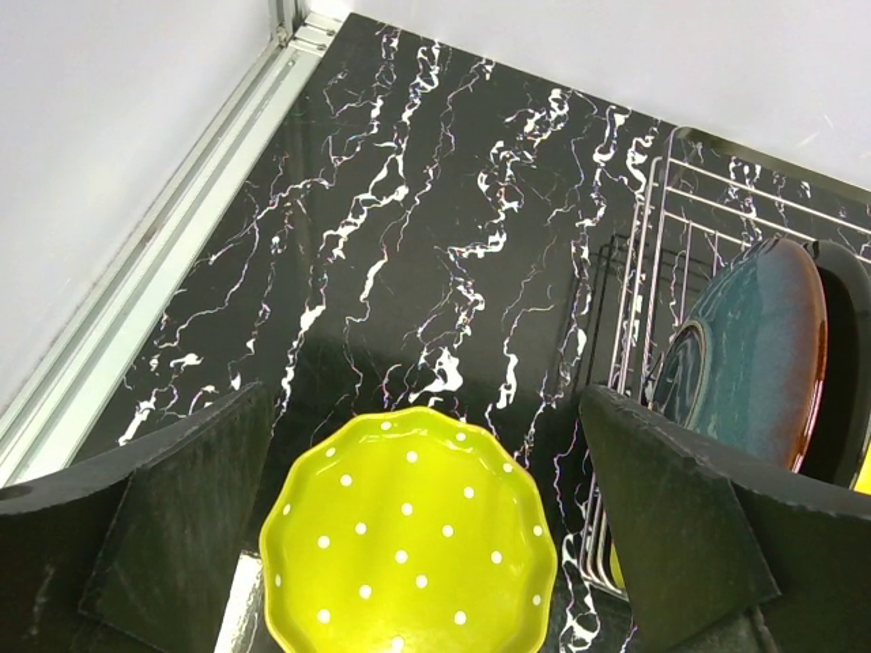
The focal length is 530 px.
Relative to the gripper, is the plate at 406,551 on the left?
yep

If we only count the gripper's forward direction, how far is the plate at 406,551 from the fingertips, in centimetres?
3.6 centimetres

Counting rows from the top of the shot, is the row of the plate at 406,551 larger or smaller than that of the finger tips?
larger

